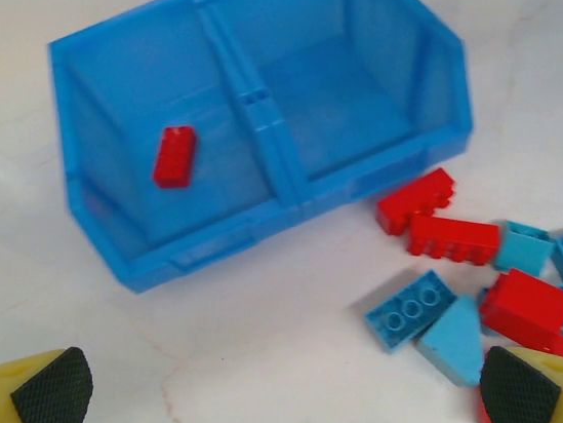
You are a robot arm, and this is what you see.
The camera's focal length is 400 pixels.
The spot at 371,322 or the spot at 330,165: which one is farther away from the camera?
The spot at 330,165

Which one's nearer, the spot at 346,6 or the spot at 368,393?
The spot at 368,393

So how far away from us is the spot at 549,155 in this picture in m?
Approximately 0.36 meters

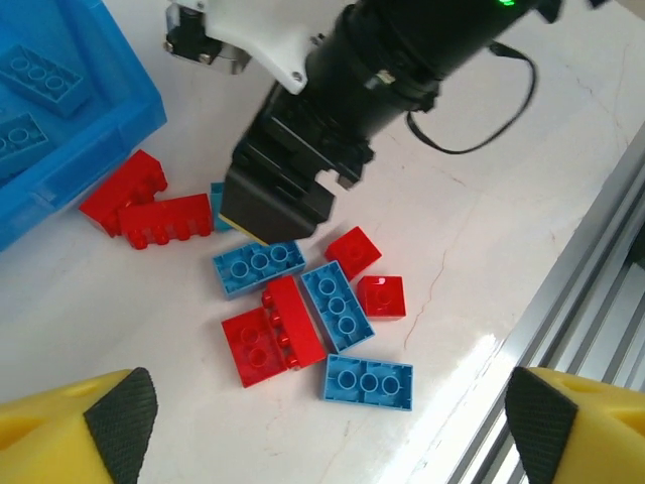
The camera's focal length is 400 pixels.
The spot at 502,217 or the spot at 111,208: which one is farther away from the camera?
The spot at 502,217

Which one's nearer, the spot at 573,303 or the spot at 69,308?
The spot at 69,308

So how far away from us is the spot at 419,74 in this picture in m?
Approximately 0.18 meters

